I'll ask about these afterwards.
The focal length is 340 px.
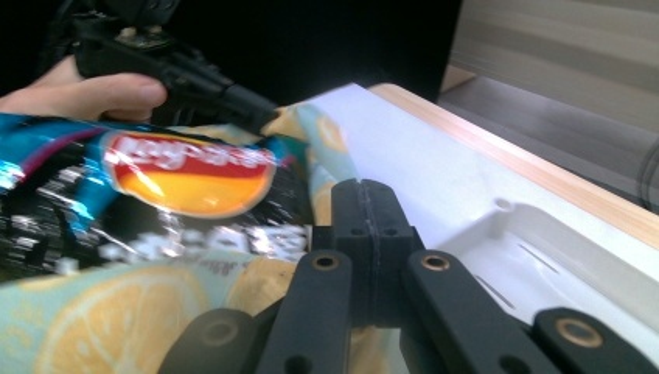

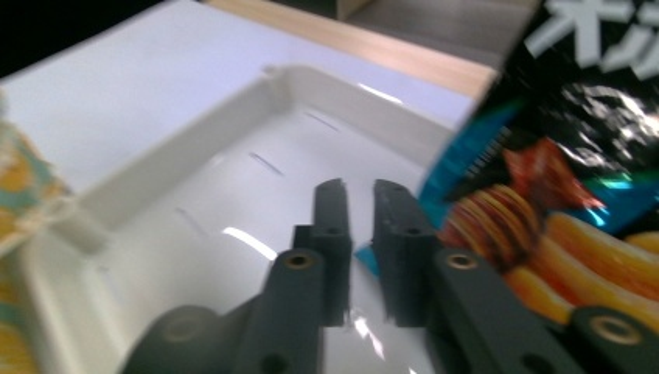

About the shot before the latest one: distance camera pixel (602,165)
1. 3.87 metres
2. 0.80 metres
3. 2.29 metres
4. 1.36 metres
4
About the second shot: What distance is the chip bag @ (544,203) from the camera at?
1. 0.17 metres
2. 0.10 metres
2
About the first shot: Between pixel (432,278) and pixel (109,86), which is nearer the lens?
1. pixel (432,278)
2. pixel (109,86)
1
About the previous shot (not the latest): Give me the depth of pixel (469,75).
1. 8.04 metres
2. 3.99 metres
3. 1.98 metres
3
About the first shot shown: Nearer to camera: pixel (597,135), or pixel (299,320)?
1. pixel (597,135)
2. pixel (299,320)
2
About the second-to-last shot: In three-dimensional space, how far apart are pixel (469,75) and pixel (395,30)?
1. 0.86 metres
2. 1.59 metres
1
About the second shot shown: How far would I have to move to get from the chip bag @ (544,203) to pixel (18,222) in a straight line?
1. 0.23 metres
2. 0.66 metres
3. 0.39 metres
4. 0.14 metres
1
